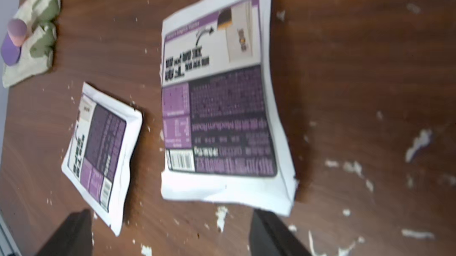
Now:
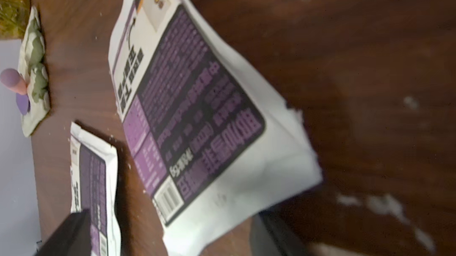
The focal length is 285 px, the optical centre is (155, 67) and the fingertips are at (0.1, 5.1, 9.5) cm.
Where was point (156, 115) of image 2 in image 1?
[199, 110]
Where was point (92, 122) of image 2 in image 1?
[110, 87]
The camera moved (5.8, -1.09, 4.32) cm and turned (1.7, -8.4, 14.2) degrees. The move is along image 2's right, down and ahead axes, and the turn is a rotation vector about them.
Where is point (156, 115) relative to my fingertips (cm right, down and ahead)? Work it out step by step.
Match in image 1: (199, 110)
Lens distortion: small
Corrected for the turn = (199, 110) rotated by (-1.7, 8.4, -14.2) degrees = (254, 102)
Shift in x = 254 - 156 = 98 px
Pixels from centre = 254 - 155 = 99 px
Depth = (focal length * move right - pixels from centre * move ahead) / shift = (285 * 5.8 - 99 * 4.32) / 98 = (1653 - 427.68) / 98 = 1225.32 / 98 = 12.5 cm
Right of the camera: about 0.0 cm
Down from the camera: about 1.9 cm
Offset = (right, down, depth) - fingertips = (0.0, 1.9, 12.5) - (0.1, 5.1, 9.5) = (-0.1, -3.2, 3.0) cm
Is that point where the fingertips would close? no
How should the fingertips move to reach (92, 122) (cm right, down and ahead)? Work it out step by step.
Match in image 1: (110, 87)
Lens distortion: small
Corrected for the turn = (110, 87) rotated by (-1.7, 8.4, -14.2) degrees = (159, 100)
Shift in x = 159 - 92 = 67 px
Pixels from centre = 159 - 155 = 4 px
Depth = (focal length * move right - pixels from centre * move ahead) / shift = (285 * 5.8 - 4 * 4.32) / 67 = (1653 - 17.28) / 67 = 1635.72 / 67 = 24.4 cm
Right of the camera: about -5.4 cm
Down from the camera: about 4.3 cm
Offset = (right, down, depth) - fingertips = (-5.4, 4.3, 24.4) - (0.1, 5.1, 9.5) = (-5.5, -0.8, 14.9) cm
Is that point where the fingertips would close? no
